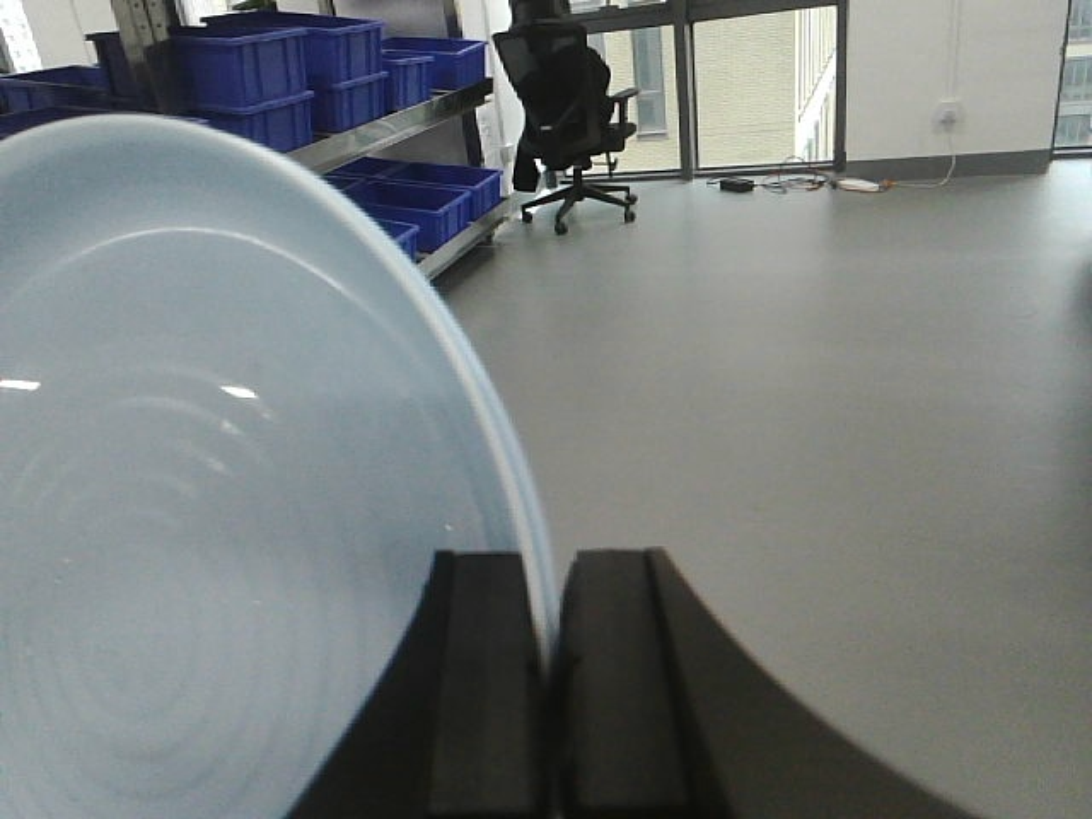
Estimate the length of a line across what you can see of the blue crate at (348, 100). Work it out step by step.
Actual span: about 12.9 cm
Edges: (344, 83), (355, 124)
Apparent span = sqrt((355 - 344)^2 + (124 - 83)^2) = 42 px
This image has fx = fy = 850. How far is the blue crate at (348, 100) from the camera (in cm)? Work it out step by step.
Distance from the camera = focal length * actual span / apparent span = 850 * 12.9 / 42 = 261.1 cm
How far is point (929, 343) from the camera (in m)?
2.42
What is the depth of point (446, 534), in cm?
17.7
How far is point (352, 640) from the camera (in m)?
0.18
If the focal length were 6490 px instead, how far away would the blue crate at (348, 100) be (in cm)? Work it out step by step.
Distance from the camera = focal length * actual span / apparent span = 6490 * 12.9 / 42 = 1993.4 cm
